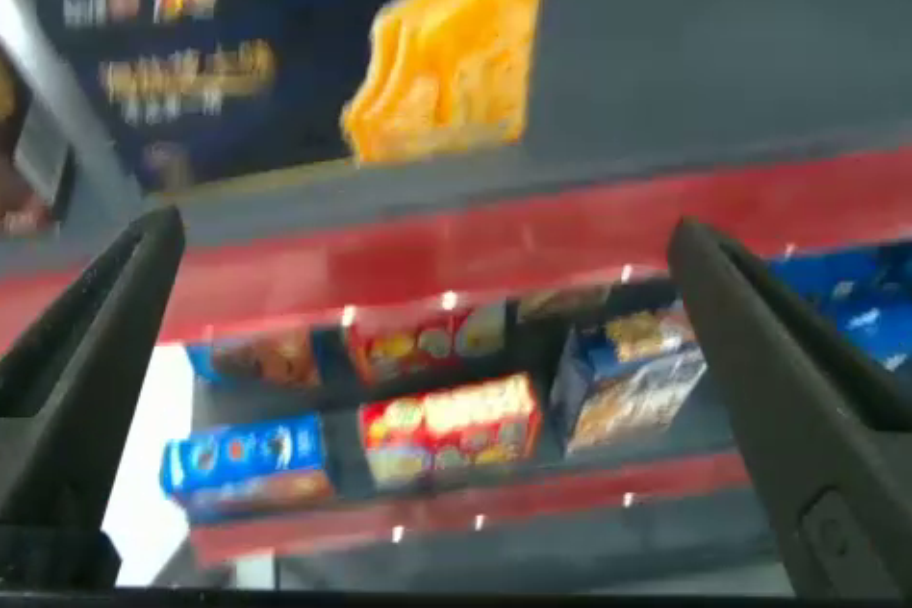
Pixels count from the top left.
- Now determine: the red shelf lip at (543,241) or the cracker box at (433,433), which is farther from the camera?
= cracker box
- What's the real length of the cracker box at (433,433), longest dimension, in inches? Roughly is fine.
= 6
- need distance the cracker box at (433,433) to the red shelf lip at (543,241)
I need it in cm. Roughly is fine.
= 28
